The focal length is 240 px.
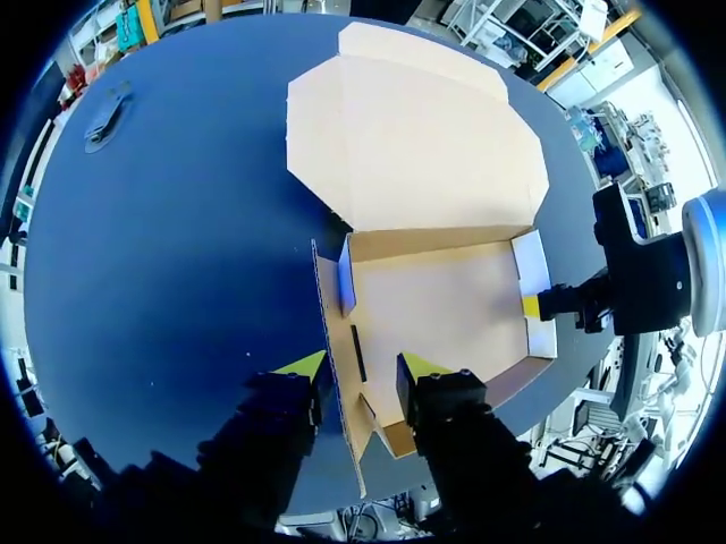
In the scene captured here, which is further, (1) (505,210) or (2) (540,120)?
(2) (540,120)

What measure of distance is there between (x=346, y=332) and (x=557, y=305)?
187 mm

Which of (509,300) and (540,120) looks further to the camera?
(540,120)

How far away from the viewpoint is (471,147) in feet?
0.507

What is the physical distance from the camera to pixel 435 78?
5.52 inches

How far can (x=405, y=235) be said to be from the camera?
0.157m

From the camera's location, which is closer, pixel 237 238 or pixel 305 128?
pixel 305 128

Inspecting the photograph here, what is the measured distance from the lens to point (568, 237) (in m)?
0.272

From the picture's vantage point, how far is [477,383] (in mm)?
74

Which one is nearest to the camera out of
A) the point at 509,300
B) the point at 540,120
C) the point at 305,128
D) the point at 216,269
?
the point at 305,128

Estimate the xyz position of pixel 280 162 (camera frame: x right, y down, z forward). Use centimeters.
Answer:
(-6.9, -8.5, 17.6)

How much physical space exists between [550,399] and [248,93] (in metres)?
0.530

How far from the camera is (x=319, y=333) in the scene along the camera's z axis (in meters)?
0.164

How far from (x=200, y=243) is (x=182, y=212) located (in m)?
0.034

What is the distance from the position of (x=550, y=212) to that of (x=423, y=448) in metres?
0.349

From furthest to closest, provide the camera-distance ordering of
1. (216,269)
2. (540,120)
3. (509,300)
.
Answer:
(540,120) → (509,300) → (216,269)

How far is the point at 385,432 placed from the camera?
15.0 centimetres

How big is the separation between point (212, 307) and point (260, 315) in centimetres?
3.8

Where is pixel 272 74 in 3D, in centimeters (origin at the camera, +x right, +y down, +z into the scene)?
(-10.3, -21.4, 18.9)

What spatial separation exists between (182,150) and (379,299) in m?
0.224

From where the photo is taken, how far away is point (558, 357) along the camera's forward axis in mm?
230

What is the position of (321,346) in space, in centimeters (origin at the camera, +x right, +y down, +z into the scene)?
(-3.1, 5.8, 16.3)

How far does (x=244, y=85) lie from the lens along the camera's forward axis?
0.585ft
